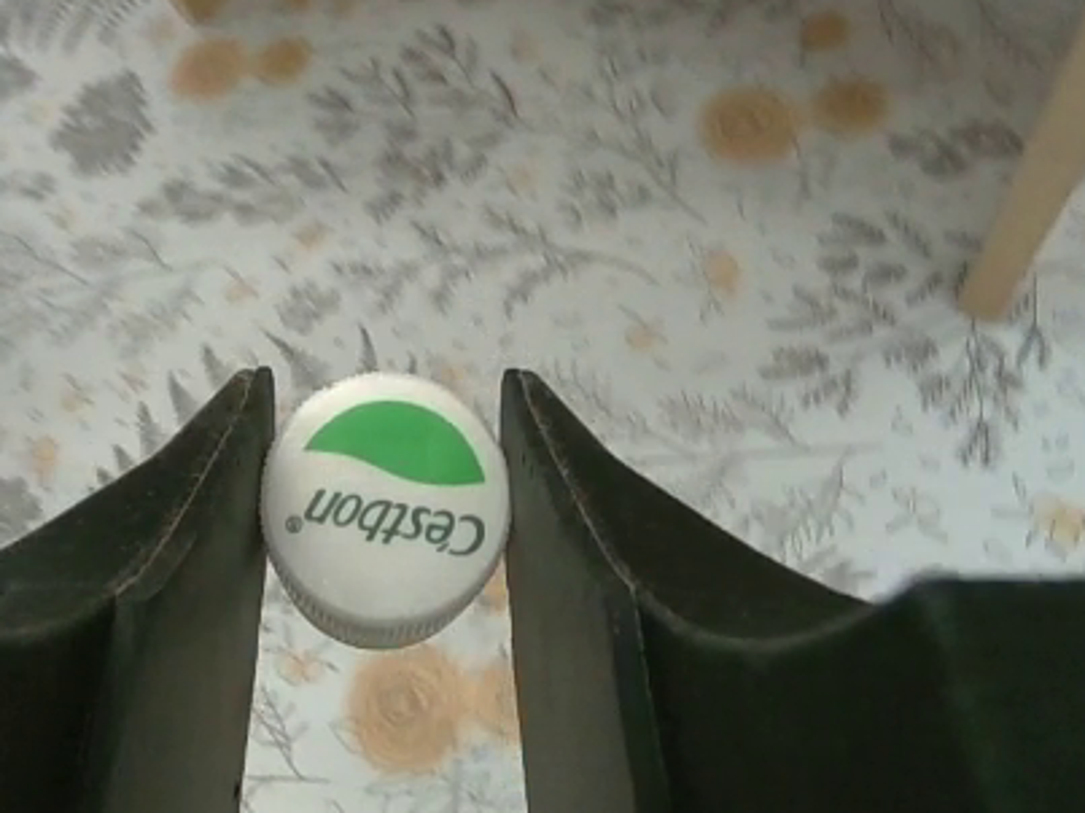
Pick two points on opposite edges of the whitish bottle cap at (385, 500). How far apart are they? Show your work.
Real size ≈ 3.2 cm
Opposite edges: (385, 375), (385, 647)
Size in pixels = 647 − 375 = 272 px
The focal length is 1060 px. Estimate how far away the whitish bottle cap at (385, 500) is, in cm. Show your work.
Distance from the camera = focal length × real size / size in pixels = 1060 × 3.2 / 272 = 12.5 cm
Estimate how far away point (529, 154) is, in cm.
46.1
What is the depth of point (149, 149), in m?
0.522
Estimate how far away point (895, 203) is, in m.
0.406
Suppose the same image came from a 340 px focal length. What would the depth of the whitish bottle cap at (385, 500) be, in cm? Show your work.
Distance from the camera = focal length × real size / size in pixels = 340 × 3.2 / 272 = 4.0 cm
